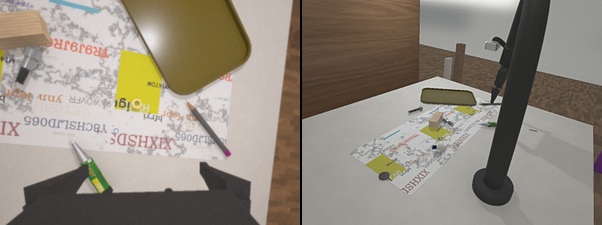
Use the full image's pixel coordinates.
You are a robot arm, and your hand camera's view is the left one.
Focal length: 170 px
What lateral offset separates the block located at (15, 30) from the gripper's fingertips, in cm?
14.8 cm left, approximately.
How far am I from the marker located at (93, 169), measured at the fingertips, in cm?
I estimate 9.8 cm.
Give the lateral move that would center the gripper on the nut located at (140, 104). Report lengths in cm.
Approximately 1.1 cm left.
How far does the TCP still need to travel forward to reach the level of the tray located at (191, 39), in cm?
About 12.8 cm, forward only.
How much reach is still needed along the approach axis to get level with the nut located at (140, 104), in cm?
9.6 cm forward.
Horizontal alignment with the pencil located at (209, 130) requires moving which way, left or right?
I'm going with right.
